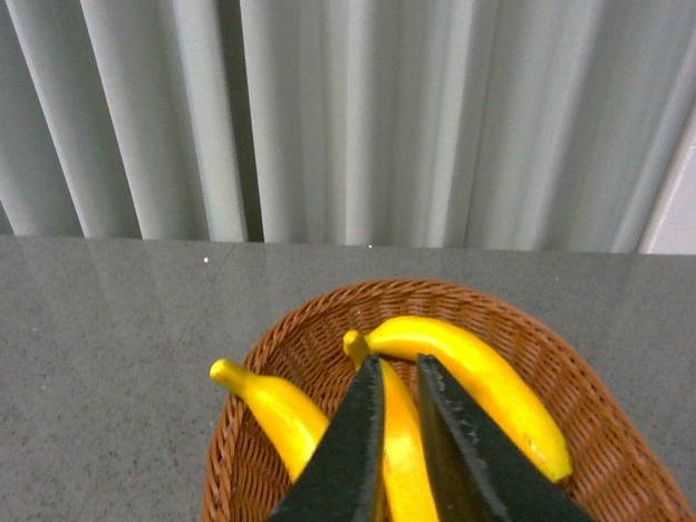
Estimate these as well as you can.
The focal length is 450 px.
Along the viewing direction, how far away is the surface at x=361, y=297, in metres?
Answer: The camera is 0.392 metres from the surface at x=361, y=297.
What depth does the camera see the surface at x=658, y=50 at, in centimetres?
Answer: 48.3 centimetres or so.
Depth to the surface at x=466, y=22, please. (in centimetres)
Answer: I'd estimate 46.8 centimetres.
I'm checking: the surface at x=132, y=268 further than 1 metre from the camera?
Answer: no
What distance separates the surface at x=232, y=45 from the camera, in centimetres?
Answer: Roughly 50.6 centimetres from the viewpoint.
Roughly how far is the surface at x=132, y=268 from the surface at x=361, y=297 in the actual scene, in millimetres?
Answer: About 326 millimetres.
